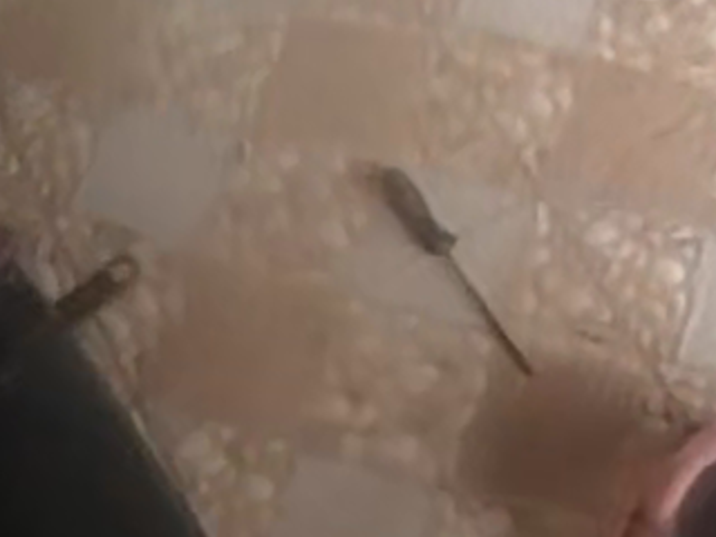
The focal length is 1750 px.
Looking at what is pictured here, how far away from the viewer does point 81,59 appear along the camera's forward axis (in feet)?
5.823

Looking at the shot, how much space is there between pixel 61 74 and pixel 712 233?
2.206ft

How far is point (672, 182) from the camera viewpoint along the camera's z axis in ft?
5.263

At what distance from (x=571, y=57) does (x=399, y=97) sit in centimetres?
17.1

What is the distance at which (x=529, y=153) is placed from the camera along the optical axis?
5.359 ft

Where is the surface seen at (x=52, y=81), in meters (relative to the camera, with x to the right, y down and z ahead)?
(-0.308, -0.189, 1.786)

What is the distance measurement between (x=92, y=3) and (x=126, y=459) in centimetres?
63.1

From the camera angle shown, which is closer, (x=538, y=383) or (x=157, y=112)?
(x=538, y=383)

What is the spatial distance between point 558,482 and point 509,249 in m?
0.231

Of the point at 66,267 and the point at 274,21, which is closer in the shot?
the point at 66,267

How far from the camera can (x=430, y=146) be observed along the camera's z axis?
1.649 m

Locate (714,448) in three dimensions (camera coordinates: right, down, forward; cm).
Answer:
(26.8, 13.6, 130.8)

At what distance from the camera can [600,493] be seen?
4.815 feet

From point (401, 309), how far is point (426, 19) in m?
0.329

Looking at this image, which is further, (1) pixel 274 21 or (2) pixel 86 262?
(1) pixel 274 21

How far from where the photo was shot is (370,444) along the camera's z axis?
1504 millimetres

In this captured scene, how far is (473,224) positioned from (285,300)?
0.611 feet

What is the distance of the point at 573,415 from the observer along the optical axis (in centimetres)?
150.3

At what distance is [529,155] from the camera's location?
163.3cm

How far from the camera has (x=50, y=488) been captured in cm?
126.8

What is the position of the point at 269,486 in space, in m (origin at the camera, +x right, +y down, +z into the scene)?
(-0.075, 0.185, 1.494)
